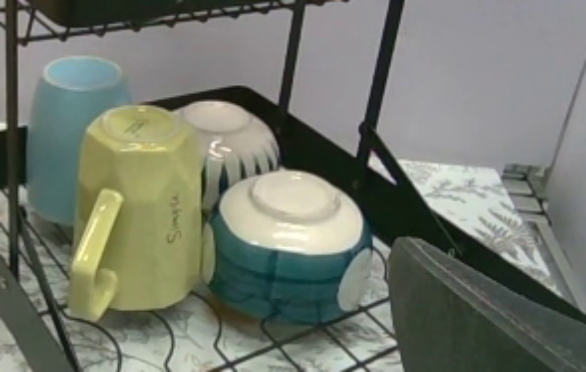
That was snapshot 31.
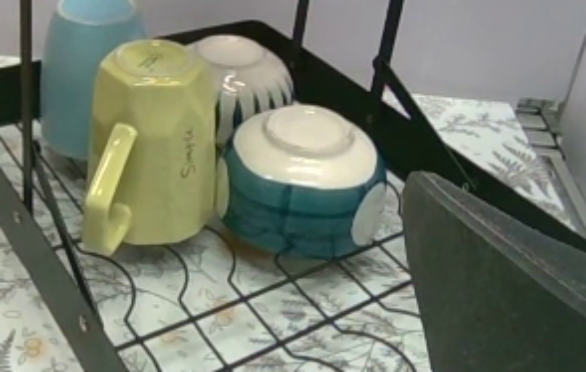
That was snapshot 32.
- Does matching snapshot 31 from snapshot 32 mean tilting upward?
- Yes.
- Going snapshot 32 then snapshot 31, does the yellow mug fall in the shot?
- Yes.
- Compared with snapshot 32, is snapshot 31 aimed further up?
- Yes.
